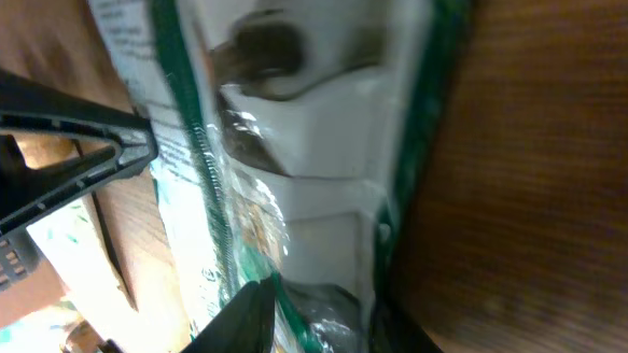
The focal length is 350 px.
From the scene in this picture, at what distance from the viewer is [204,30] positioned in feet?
0.317

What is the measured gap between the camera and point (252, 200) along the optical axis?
10.2 cm

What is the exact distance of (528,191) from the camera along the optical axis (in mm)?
61

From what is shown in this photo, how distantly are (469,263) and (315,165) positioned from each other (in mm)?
40

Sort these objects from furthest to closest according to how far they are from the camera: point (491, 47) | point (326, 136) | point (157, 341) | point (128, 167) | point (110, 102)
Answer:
point (157, 341), point (110, 102), point (128, 167), point (326, 136), point (491, 47)

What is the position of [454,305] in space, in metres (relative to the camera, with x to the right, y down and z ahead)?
(0.033, 0.030, 0.081)

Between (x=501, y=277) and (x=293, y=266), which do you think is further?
(x=293, y=266)

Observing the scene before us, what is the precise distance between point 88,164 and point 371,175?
0.123 meters

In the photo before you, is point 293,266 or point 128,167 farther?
point 128,167

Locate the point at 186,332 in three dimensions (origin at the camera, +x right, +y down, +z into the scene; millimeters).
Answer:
(-87, 107, 240)

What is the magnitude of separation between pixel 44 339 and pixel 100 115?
102.15 inches

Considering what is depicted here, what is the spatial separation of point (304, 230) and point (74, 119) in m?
0.099

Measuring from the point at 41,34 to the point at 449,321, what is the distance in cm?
25.6

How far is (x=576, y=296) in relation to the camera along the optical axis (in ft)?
0.205

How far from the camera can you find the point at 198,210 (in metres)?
0.146

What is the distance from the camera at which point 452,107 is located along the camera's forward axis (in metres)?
0.064

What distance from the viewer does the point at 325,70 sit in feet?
0.240

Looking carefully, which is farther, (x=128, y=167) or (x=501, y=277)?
(x=128, y=167)

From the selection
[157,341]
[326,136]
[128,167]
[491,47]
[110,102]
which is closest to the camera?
[491,47]

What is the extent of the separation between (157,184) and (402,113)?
136mm

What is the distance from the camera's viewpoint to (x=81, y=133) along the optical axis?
12.9 centimetres

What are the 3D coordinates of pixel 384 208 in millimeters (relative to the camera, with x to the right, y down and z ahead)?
(16, 7, 80)

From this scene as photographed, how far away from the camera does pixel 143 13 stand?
116 mm
